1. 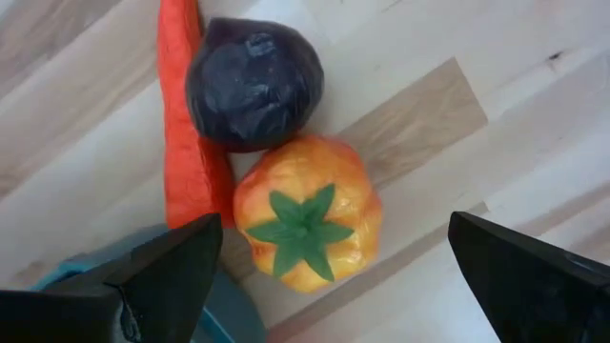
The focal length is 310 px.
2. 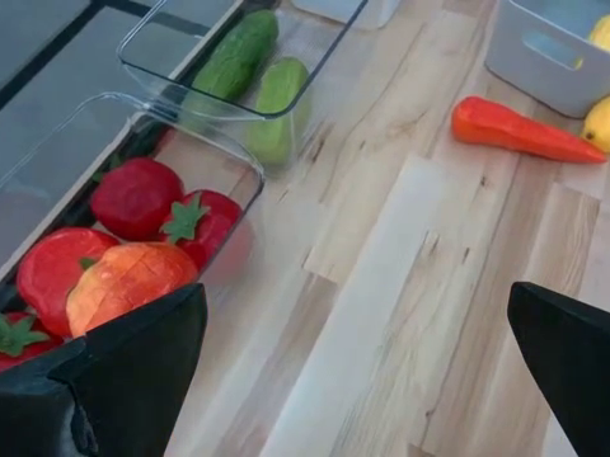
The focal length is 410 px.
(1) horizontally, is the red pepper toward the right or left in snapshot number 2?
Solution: left
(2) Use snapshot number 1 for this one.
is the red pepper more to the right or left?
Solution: left
